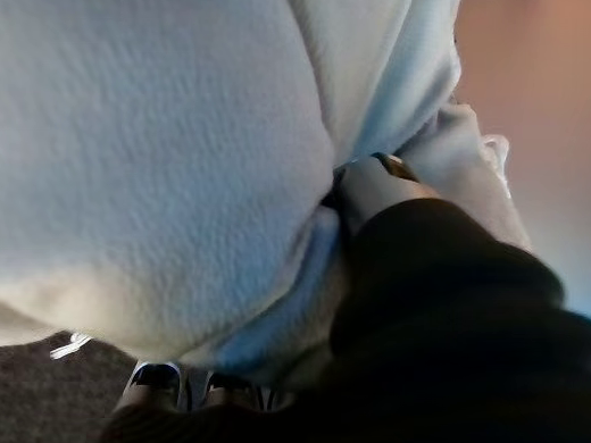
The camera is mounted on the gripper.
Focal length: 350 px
Is point column 566, row 267 nearer to the point the photo was taken from than point column 466, row 57?
Answer: yes
depth from camera for point column 61, row 123
Answer: 4 centimetres
Now find how far point column 466, row 57 is from point column 293, row 306.
Answer: 70 centimetres
What depth would a depth sensor at the camera report for point column 13, row 150?
Answer: 4 centimetres
